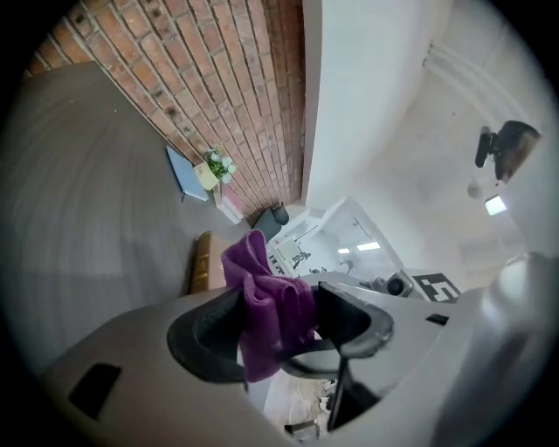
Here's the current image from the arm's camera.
(1) Is the book at pixel (202, 259) farther from the camera than the spot at pixel (355, 116), or is it the other way around?
Solution: spot at pixel (355, 116)
(2) What's the z-distance of the spot at pixel (362, 172) from the camera, in meters?
Solution: 1.913
(3) The spot at pixel (265, 153) or the spot at pixel (250, 205): which one is farther away from the camera?
Solution: spot at pixel (250, 205)
(4) Compare the depth of the spot at pixel (169, 258) and the spot at pixel (274, 135). Which is farther?
Solution: spot at pixel (274, 135)
